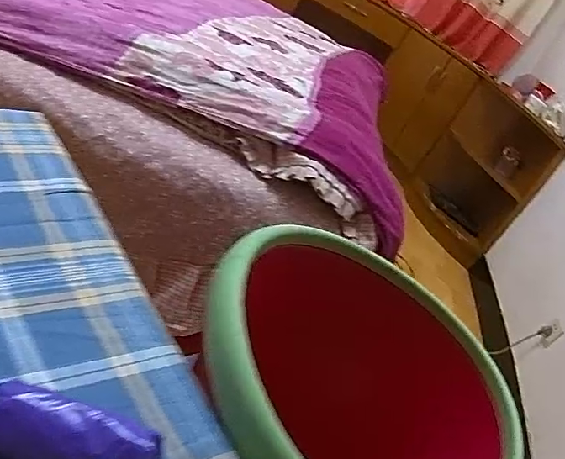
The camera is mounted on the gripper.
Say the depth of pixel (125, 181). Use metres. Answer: In camera coordinates, pixel (125, 181) has a depth of 0.68 m.
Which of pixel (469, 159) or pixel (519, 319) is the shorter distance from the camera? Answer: The nearer to the camera, of pixel (469, 159) and pixel (519, 319), is pixel (519, 319).
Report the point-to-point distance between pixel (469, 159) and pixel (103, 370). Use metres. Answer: The distance separating pixel (469, 159) and pixel (103, 370) is roughly 2.61 m.
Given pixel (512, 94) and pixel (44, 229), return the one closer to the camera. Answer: Pixel (512, 94) and pixel (44, 229) differ in depth, and the closer of them is pixel (44, 229).
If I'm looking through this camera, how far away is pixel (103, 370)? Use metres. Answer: Pixel (103, 370) lies at roughly 0.23 m from the camera.
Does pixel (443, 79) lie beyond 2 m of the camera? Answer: yes
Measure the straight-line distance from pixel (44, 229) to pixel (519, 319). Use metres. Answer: The straight-line distance between pixel (44, 229) and pixel (519, 319) is 1.89 m.
